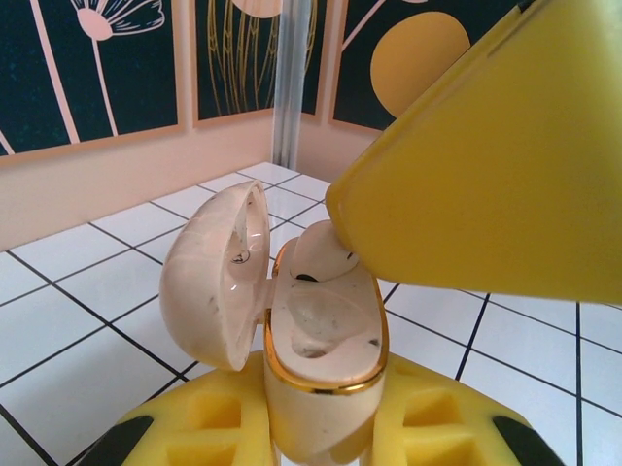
Depth reading at the charging case at <326, 335>? I need it in m. Just the number.
Answer: 0.069
If I'm looking through this camera, how far away is point <151, 163>? I need it in m. Just the number.
Answer: 0.589
Which one is deeper in the image, point <420, 26> or point <86, 177>?
Answer: point <420, 26>
